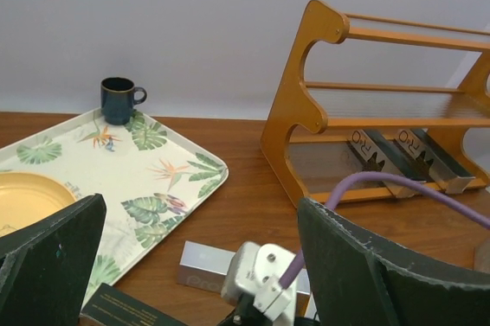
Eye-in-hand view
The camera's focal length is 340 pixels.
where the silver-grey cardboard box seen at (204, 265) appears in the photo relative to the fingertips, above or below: below
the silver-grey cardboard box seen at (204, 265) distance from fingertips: 0.300 meters
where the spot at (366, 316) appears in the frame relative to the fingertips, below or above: below
